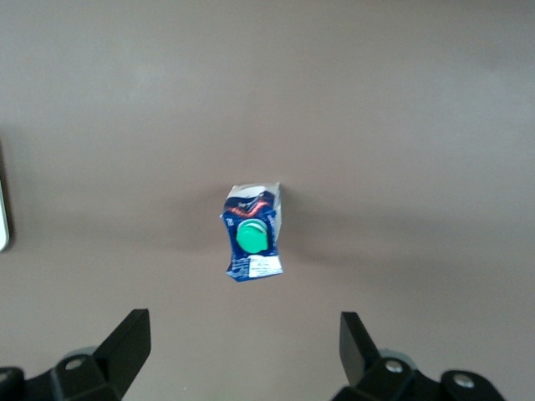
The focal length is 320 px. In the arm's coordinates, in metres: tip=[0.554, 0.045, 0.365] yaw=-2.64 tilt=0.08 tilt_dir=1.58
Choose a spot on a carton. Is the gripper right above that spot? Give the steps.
Carton: pixel (252, 233)
Going straight down, the gripper lands at: (263, 227)
Gap right in the picture ≈ -0.012 m
Gap up in the picture ≈ -0.005 m
Picture right, in the arm's axes = (cos(yaw), sin(yaw)) = (cos(-2.64), sin(-2.64)) = (-0.877, -0.481)
Picture up, in the arm's axes = (-sin(yaw), cos(yaw)) = (0.481, -0.877)
Move = gap right · picture right + gap up · picture up = -0.012 · (-0.877, -0.481) + (-0.005) · (0.481, -0.877) = (0.008, 0.010) m
Goal = tip + move = (0.554, 0.045) + (0.008, 0.010) = (0.562, 0.055) m
Distance to move = √(0.008² + 0.010²) = 0.013 m
Lined up (within 0.02 m)? 0.013 < 0.02, so yes
